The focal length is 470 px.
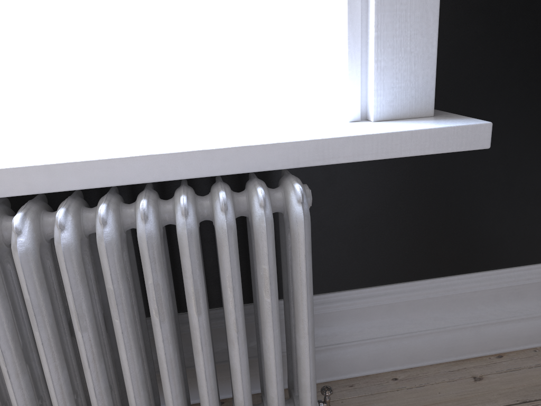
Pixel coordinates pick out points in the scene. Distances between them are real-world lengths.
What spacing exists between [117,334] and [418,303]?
103 cm

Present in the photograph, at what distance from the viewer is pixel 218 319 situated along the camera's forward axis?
1530 mm

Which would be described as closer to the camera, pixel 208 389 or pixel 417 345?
pixel 208 389

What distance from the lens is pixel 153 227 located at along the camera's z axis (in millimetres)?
1030

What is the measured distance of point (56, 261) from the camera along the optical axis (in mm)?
1191

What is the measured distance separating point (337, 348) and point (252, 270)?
0.53 m

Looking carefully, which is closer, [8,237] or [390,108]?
[8,237]

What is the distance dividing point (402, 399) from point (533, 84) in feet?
3.58

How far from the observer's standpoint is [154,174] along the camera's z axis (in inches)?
42.0

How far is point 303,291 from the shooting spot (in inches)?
44.2

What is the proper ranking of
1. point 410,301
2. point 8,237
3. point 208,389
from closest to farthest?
point 8,237, point 208,389, point 410,301

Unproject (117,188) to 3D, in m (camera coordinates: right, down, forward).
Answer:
(-0.38, -0.06, 1.17)

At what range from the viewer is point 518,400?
1.51 meters

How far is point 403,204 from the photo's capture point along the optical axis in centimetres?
153

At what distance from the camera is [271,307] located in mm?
1118

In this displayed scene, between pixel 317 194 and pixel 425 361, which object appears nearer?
pixel 317 194

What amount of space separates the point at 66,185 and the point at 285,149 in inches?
19.7

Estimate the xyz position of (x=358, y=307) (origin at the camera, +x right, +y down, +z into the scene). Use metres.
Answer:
(0.30, 0.33, 1.60)

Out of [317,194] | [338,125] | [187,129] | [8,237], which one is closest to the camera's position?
[8,237]

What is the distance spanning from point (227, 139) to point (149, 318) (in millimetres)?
683

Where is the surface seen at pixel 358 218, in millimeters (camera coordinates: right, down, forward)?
(284, 18, 1514)

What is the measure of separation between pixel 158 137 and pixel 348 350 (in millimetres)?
966

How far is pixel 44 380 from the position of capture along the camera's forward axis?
1.21 m
